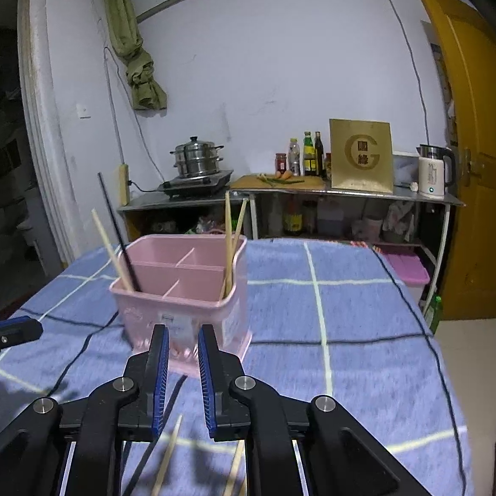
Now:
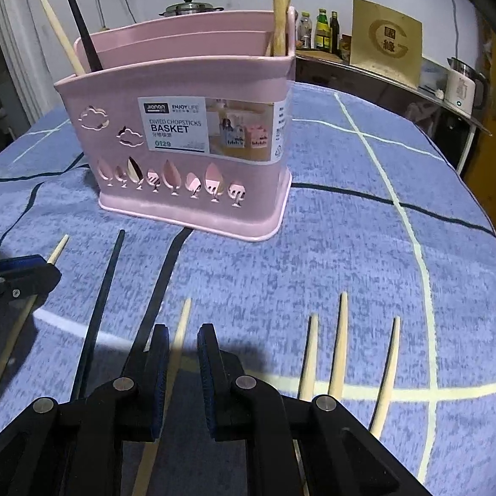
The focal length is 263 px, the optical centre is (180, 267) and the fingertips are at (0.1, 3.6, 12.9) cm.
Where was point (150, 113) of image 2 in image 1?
[164, 319]
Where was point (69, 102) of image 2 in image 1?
[118, 300]
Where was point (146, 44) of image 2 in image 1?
[161, 265]
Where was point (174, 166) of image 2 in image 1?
[178, 343]
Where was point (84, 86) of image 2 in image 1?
[128, 298]
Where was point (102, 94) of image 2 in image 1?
[138, 304]
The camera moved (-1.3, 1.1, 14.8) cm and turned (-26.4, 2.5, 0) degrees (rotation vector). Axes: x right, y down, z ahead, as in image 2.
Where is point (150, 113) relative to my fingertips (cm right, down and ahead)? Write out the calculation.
Match in image 1: (164, 319)
Lens distortion: too large to triangulate
Depth by eye ≈ 12.2 cm
Right of the camera ≈ -1.6 cm
Down from the camera ≈ -8.2 cm
Offset = (right, down, depth) - fingertips = (-1.6, -8.2, 12.2) - (0.1, 3.6, 12.9) = (-1.7, -11.8, -0.7) cm
Between the fingers? no
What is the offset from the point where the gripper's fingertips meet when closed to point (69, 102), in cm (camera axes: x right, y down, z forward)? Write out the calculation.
Match in image 1: (118, 300)
Lens distortion: too large to triangulate
Depth by eye ≈ 13.3 cm
Right of the camera ≈ -7.2 cm
Down from the camera ≈ -10.6 cm
Offset = (right, down, depth) - fingertips = (-7.2, -10.6, 13.3) - (0.1, 3.6, 12.9) = (-7.3, -14.2, 0.4) cm
Between the fingers? no
